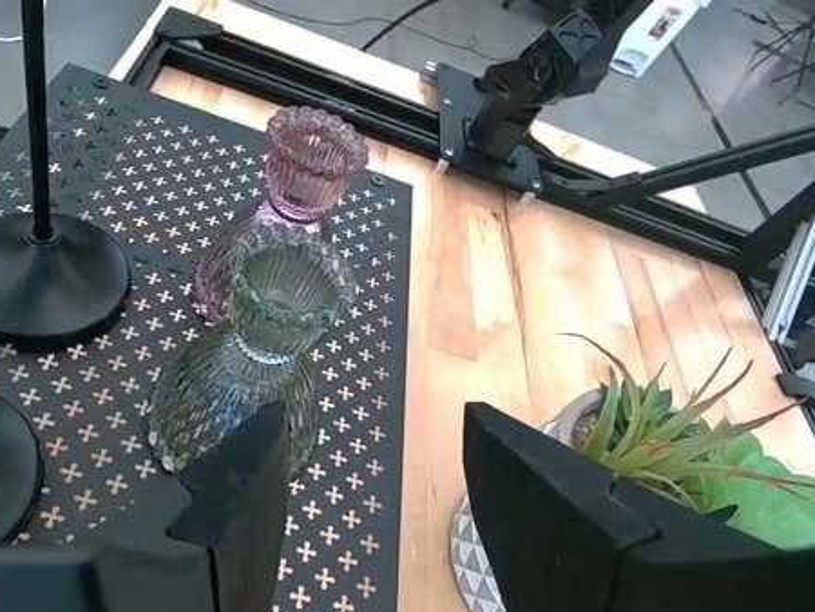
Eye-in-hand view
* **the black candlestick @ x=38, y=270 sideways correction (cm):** left: 12.0
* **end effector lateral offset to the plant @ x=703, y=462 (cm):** right: 16.7
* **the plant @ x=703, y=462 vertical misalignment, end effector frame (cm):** down: 9.6
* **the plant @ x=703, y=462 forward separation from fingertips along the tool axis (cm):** 14.1
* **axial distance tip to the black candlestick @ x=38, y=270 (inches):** 4.7
